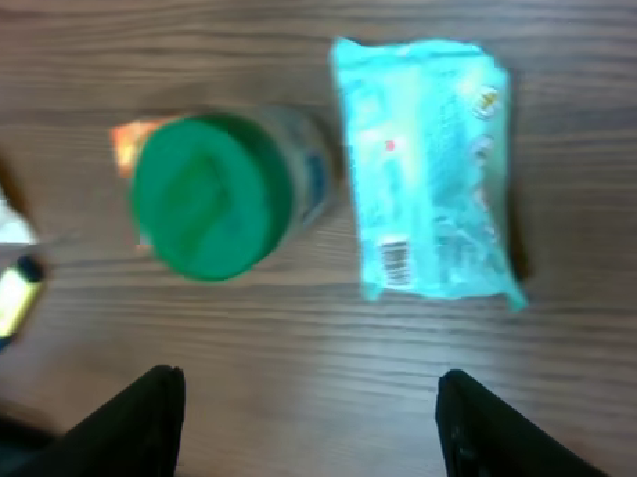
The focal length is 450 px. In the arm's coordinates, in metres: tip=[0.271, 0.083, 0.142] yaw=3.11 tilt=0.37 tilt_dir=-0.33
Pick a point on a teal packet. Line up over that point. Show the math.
Teal packet: pixel (429, 173)
Spot straight below the gripper: (408, 224)
Offset right in the image ≈ 0.008 m
Offset up in the image ≈ 0.024 m
Image right, in the arm's axes = (cos(yaw), sin(yaw)) = (cos(3.11), sin(3.11)) = (-1.000, 0.032)
Image up, in the arm's axes = (-sin(yaw), cos(yaw)) = (-0.032, -1.000)
Move = offset right * image right + offset up * image up = 0.008 * (-1.000, 0.032) + 0.024 * (-0.032, -1.000) = (-0.009, -0.024) m
Goal = tip + move = (0.271, 0.083) + (-0.009, -0.024) = (0.262, 0.059) m
Distance to move = sqrt((-0.009)^2 + (-0.024)^2) = 0.026 m
Lined up before moving (within 0.02 m)? 0.026 >= 0.02, so no
